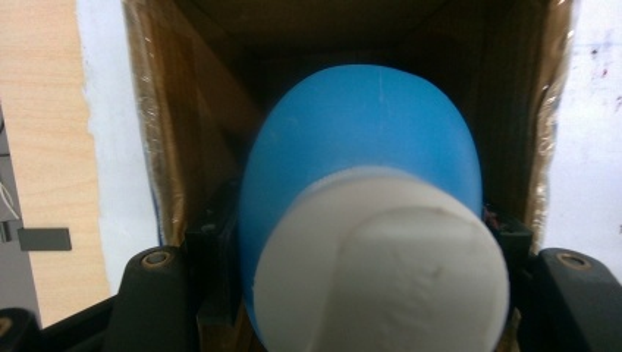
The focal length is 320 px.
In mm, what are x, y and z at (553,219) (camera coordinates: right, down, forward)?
(200, 35, 260)

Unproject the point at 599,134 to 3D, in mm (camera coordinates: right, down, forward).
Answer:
(225, -33, 246)

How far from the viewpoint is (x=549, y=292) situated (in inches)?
2.46

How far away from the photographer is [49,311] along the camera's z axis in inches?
11.76

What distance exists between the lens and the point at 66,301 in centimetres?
29.7

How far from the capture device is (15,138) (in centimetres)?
26.2

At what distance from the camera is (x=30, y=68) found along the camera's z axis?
24.9cm

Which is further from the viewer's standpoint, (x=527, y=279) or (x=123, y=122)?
(x=123, y=122)

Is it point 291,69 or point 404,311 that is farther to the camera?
point 291,69

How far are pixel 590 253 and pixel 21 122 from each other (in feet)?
1.591

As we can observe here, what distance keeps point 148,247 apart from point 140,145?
0.089 metres

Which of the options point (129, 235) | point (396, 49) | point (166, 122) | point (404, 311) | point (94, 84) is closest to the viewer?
point (404, 311)

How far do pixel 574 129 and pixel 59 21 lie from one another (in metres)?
0.405

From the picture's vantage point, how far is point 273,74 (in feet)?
0.774

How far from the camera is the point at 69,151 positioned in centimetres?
26.5

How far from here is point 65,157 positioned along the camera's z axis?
0.266 m

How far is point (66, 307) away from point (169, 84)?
32.2 cm

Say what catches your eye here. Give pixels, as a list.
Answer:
- blue bottle (360, 138)
- box (182, 147)
